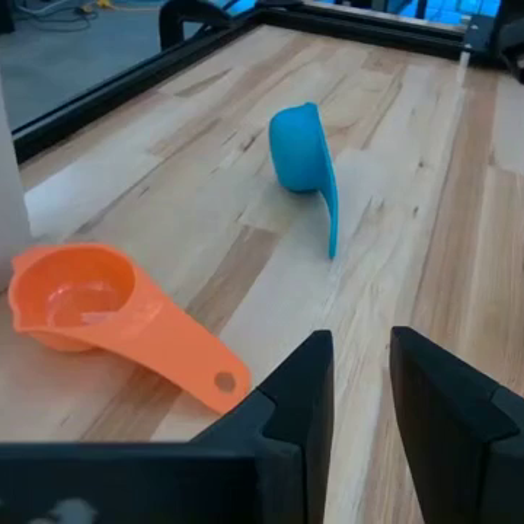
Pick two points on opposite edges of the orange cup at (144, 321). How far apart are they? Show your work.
Actual span ~ 12.2 cm
Opposite edges: (15, 271), (236, 357)
Span in the image = sqrt((236 - 15)**2 + (357 - 271)**2) = 237 px
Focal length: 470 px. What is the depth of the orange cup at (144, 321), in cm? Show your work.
Depth = focal length * actual span / span in the image = 470 * 12.2 / 237 = 24.2 cm
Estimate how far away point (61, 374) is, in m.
0.238
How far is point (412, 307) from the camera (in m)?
0.293
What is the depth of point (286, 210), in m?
0.360
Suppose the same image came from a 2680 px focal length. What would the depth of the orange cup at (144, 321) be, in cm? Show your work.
Depth = focal length * actual span / span in the image = 2680 * 12.2 / 237 = 138.0 cm
